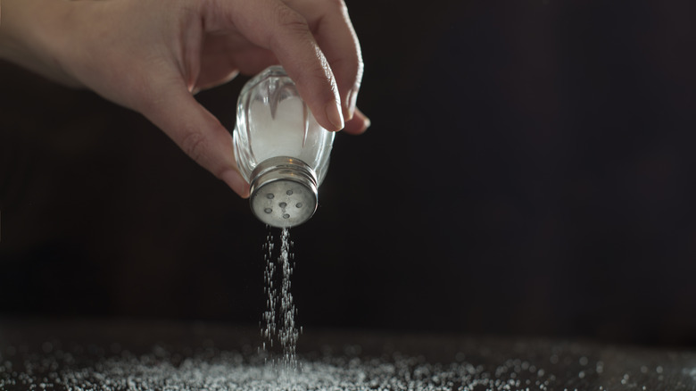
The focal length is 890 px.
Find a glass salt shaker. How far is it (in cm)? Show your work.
Position in the image: (279, 149)
Endpoints: (267, 69), (292, 226)
Size in the image = sqrt((292 - 267)^2 + (226 - 69)^2) = 159 px
Physical size: about 7.0 cm
Depth = focal length * physical size / size in the image = 890 * 7.0 / 159 = 39.2 cm
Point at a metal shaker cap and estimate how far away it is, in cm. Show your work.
Position in the image: (283, 192)
Endpoints: (280, 156), (286, 227)
Size in the image = sqrt((286 - 280)^2 + (227 - 156)^2) = 71 px
Physical size: about 2.9 cm
Depth = focal length * physical size / size in the image = 890 * 2.9 / 71 = 36.4 cm
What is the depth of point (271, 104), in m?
0.402
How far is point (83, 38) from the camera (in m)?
0.452
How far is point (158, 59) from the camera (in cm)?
43.3
